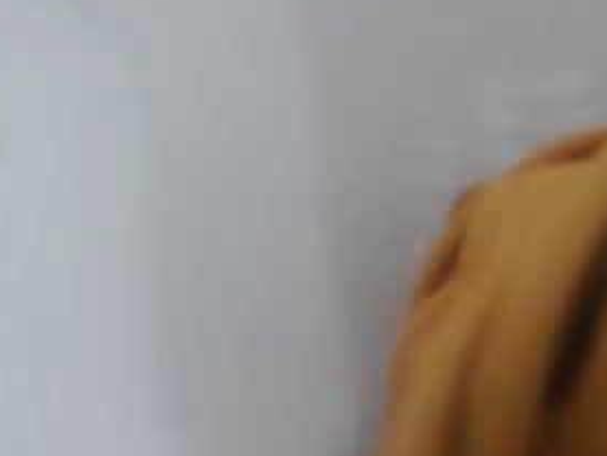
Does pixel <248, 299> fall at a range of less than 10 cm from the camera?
no
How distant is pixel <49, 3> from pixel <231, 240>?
4.2 cm
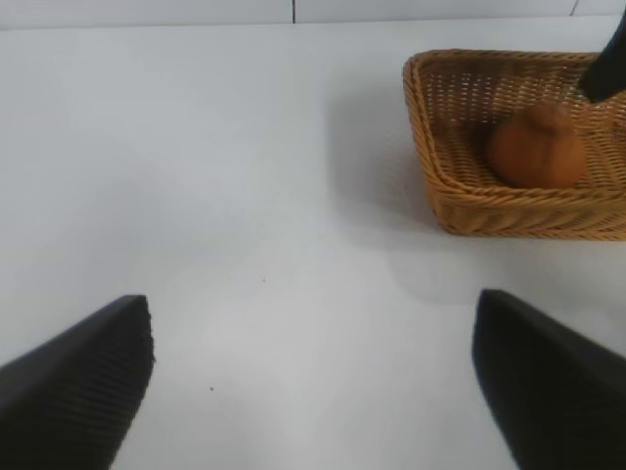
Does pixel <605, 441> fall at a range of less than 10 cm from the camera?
yes
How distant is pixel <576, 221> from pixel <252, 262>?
27.0 cm
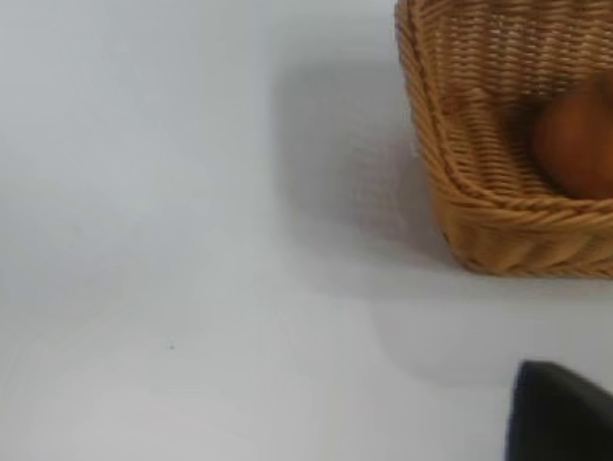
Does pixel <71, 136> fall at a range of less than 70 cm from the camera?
yes
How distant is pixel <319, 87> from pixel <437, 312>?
19.5 cm
